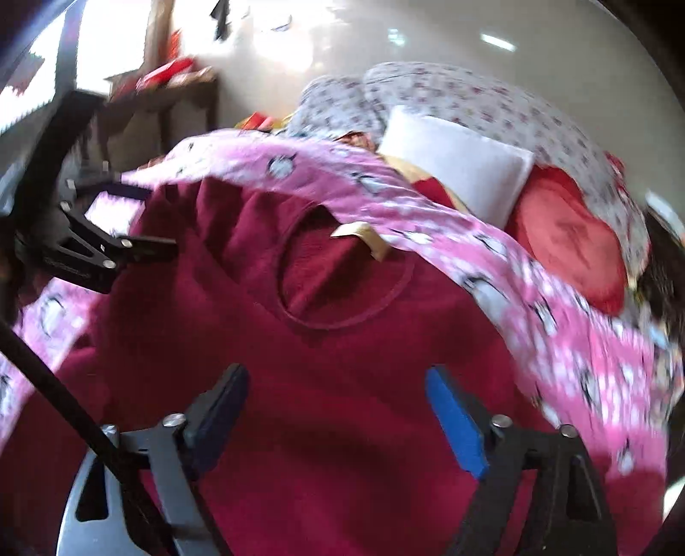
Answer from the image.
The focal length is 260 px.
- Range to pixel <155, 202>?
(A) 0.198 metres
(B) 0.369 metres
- A
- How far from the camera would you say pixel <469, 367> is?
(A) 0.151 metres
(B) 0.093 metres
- A
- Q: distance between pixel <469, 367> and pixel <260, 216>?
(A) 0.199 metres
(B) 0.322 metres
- A
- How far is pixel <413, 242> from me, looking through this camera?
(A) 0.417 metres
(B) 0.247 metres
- B
